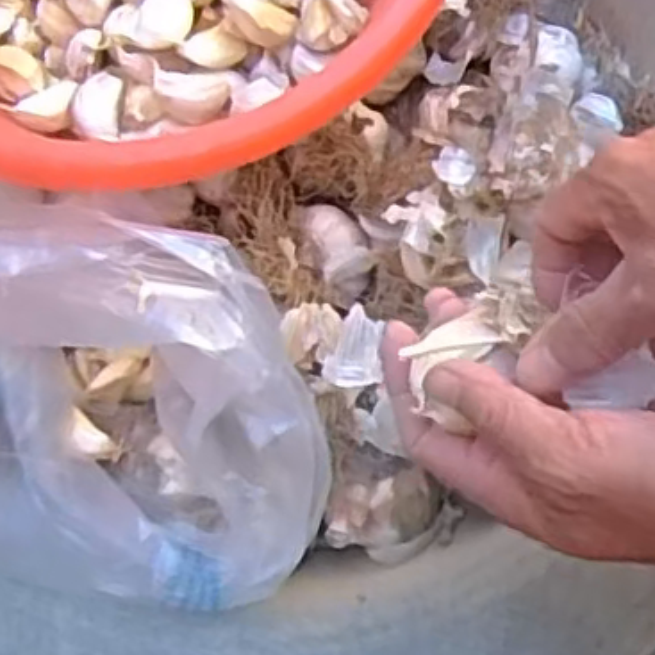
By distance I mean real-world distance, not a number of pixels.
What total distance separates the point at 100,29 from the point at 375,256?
201 millimetres

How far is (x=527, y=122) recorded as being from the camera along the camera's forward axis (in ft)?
1.835

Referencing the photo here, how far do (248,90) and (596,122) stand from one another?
0.202 meters

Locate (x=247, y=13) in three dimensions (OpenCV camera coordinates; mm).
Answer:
(-43, -167, 537)

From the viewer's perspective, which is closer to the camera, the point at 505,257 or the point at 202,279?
the point at 202,279

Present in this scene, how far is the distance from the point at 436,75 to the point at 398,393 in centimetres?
28.7

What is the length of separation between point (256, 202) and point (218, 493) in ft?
0.543

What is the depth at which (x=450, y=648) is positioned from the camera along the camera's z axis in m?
0.489

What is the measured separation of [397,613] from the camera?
20.94 inches

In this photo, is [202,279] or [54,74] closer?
[202,279]

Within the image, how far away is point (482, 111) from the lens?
0.577 m

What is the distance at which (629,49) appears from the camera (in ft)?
2.029

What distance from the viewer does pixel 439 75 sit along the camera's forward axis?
62.0 centimetres

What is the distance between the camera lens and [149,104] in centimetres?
55.2

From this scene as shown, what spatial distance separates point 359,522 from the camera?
561 mm

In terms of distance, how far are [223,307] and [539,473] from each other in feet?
0.523

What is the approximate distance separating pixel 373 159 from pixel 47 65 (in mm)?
193

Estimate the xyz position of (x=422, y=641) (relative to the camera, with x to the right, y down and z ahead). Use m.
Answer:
(0.045, 0.142, 0.503)

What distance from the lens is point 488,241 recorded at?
0.578 meters

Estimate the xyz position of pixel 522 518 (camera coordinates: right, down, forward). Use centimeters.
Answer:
(6.7, 6.4, 36.5)
